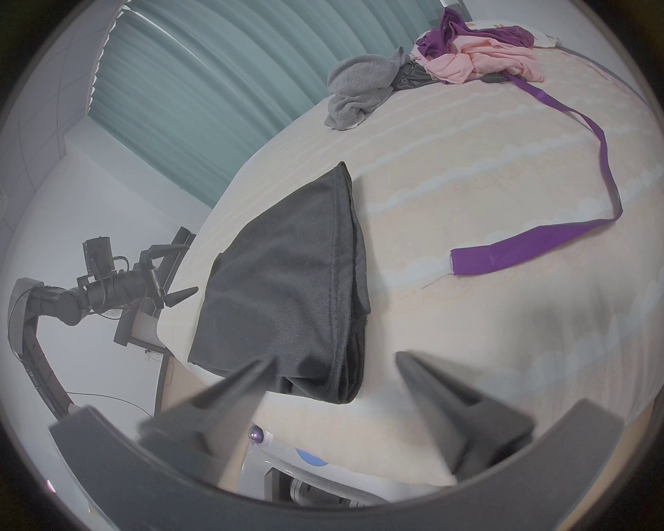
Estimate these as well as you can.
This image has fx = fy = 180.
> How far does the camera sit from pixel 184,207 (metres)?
1.98 m.
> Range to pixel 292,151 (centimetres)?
48 cm.
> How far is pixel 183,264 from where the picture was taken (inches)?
30 in.
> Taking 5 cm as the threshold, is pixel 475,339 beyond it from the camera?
Yes.
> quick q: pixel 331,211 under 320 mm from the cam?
Yes.
